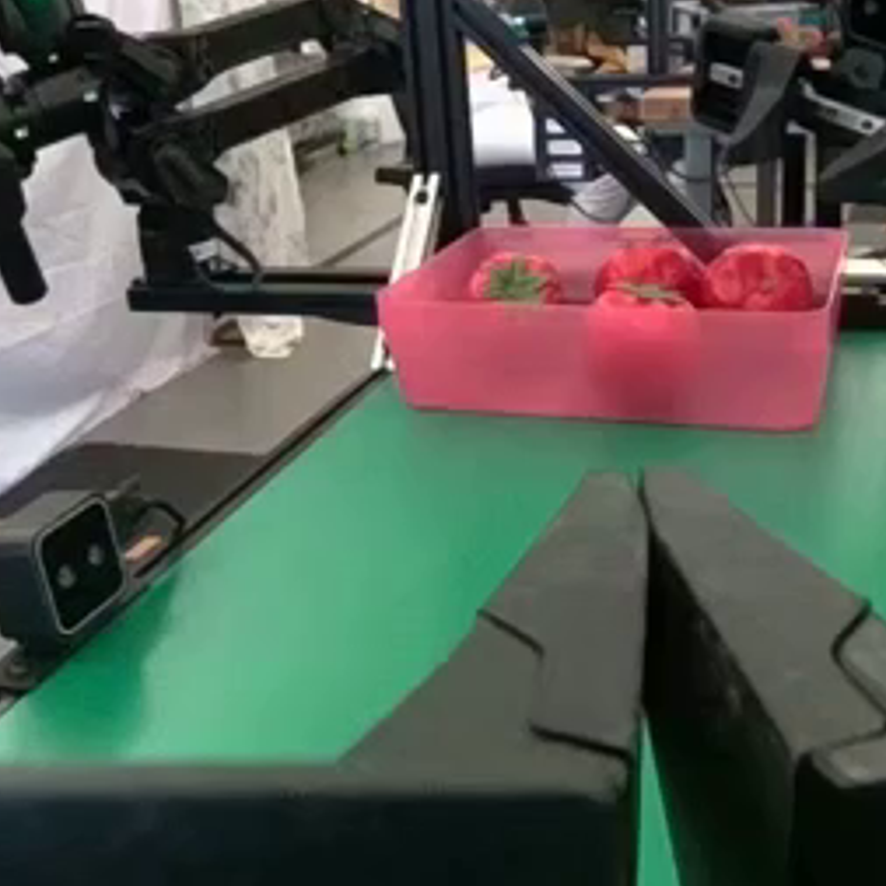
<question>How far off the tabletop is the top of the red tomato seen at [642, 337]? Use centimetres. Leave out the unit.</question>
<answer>6.7</answer>
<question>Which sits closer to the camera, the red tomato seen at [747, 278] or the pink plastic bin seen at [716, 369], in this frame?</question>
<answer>pink plastic bin</answer>
